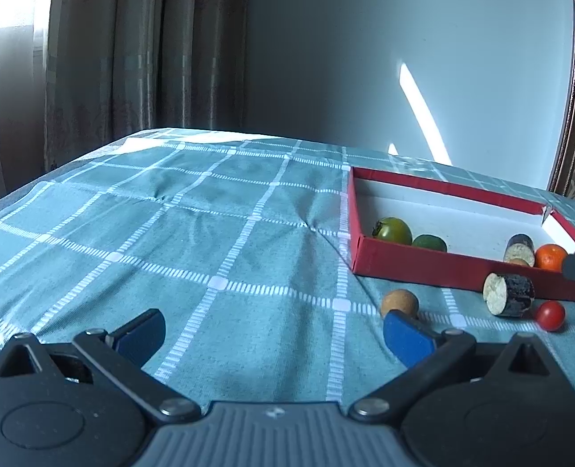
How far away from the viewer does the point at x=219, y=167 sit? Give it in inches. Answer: 17.6 in
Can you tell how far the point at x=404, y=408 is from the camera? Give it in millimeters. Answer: 62 mm
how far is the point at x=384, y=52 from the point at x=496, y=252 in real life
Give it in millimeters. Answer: 953 mm
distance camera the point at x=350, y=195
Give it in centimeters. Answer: 32.4 cm
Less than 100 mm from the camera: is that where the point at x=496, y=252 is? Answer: No
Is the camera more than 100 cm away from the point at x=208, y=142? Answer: No
